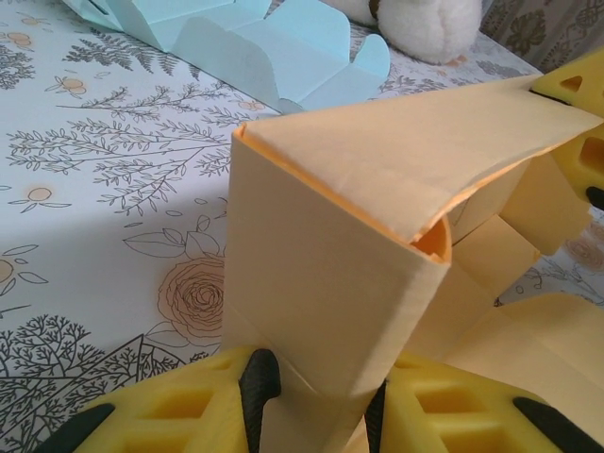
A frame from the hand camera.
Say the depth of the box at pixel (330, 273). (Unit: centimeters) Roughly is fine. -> 6
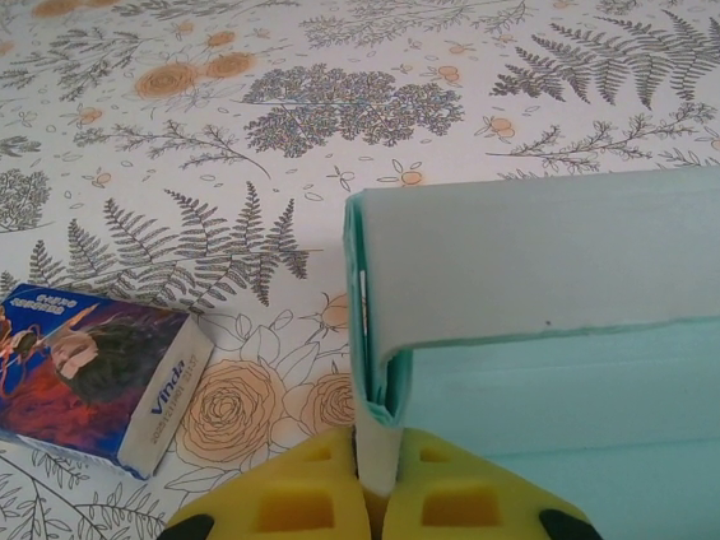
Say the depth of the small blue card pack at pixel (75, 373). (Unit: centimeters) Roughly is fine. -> 16
